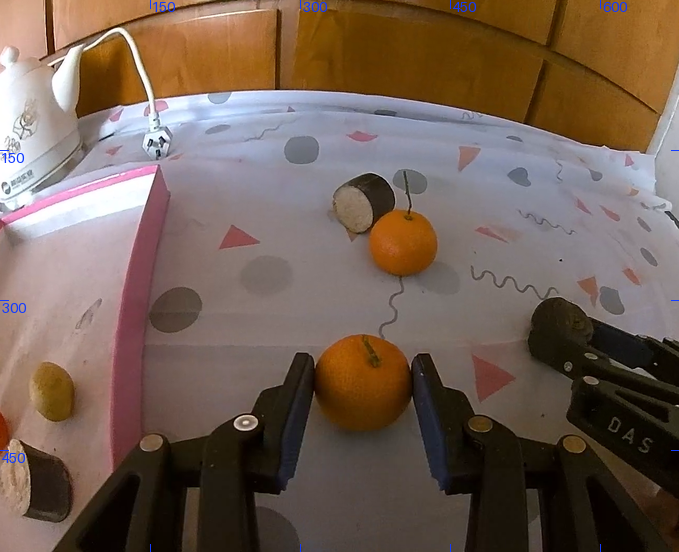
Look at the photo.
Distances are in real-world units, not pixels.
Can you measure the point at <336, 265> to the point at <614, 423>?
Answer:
163 mm.
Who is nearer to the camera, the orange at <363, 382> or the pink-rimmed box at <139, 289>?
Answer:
The orange.
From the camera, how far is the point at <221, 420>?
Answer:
118 mm.
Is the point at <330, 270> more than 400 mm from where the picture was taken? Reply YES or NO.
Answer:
NO.
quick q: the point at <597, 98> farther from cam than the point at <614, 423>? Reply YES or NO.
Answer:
YES.
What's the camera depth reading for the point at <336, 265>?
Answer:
190 mm.
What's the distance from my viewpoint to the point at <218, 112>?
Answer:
342 mm.
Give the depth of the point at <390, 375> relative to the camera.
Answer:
107 mm.
